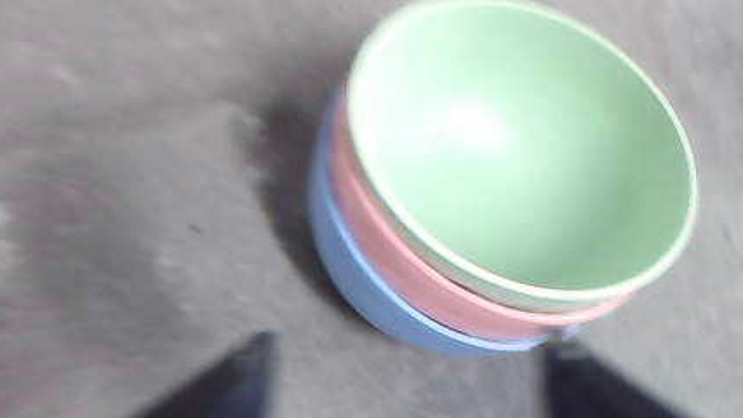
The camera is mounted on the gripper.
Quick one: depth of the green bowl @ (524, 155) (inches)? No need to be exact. ~16in
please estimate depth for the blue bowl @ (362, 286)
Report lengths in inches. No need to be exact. ~13in
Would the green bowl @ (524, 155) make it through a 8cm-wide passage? No
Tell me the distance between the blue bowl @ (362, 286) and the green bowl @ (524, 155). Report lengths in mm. ~135mm
